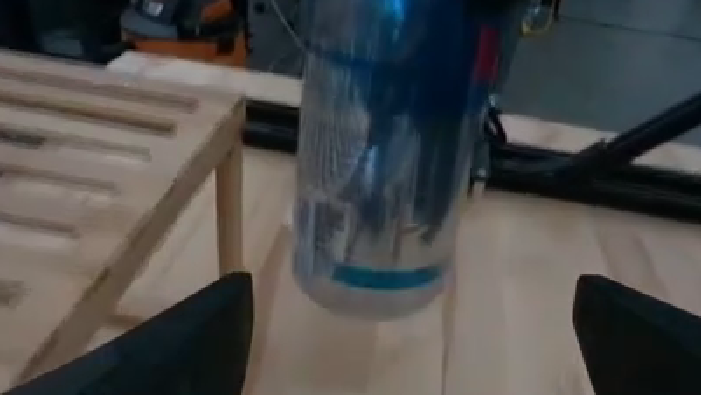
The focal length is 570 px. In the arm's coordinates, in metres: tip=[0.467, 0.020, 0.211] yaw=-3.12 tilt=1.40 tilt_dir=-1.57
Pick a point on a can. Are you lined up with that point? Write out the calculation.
Can: at (381, 116)
Where the gripper would land if lowered vertically: below the picture
Gap right in the picture ≈ -0.011 m
Gap up in the picture ≈ 0.061 m
Picture right, in the arm's axes = (cos(yaw), sin(yaw)) = (cos(-3.12), sin(-3.12)) = (-1.000, -0.022)
Picture up, in the arm's axes = (-sin(yaw), cos(yaw)) = (0.022, -1.000)
Move = gap right * picture right + gap up * picture up = -0.011 * (-1.000, -0.022) + 0.061 * (0.022, -1.000) = (0.012, -0.061) m
Goal = tip + move = (0.467, 0.020) + (0.012, -0.061) = (0.479, -0.041) m
Distance to move = sqrt(0.012^2 + (-0.061)^2) = 0.062 m
Lined up (within 0.02 m)? 0.062 >= 0.02, so no
